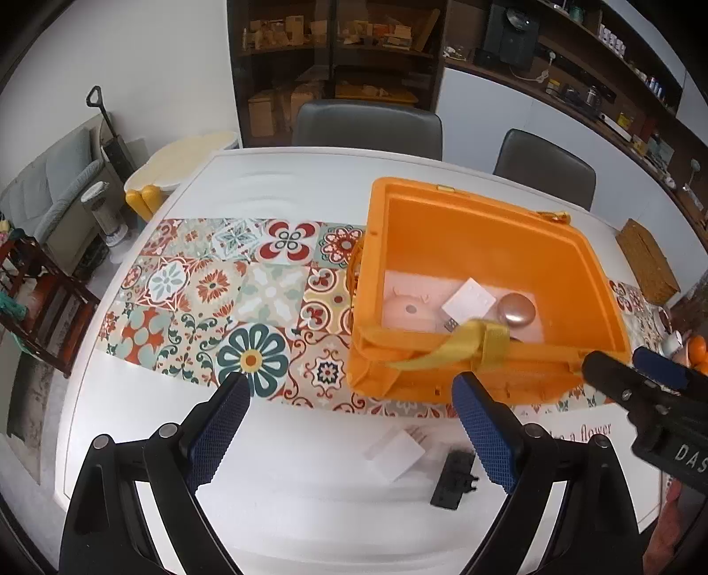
The depth at the point at (359, 483) is 23.5 cm.
Ranking the point at (367, 420) and the point at (173, 481) by depth, the farther comes out as the point at (367, 420).
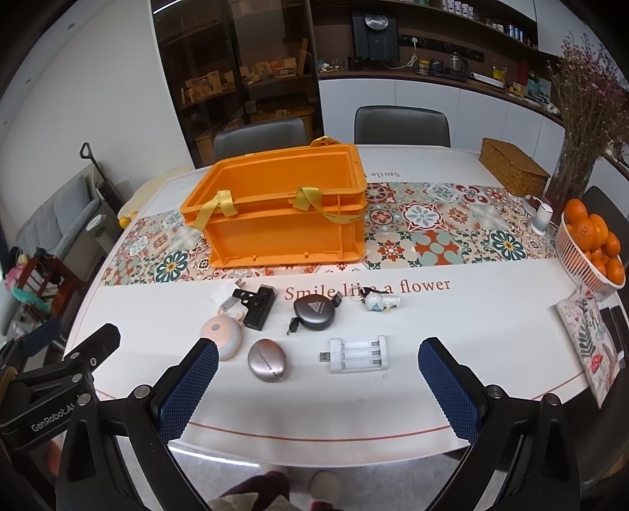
The depth at the point at (302, 164) is 45.4 cm.
Ranking the point at (303, 404) and the point at (488, 121) by depth, the farther comes out as the point at (488, 121).
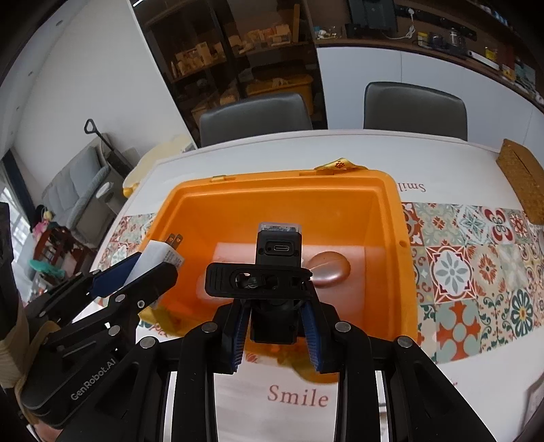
The depth at the point at (268, 253) is 11.7 cm.
Ranking the point at (138, 218) and the point at (174, 353) by depth, the farther comes out as the point at (138, 218).
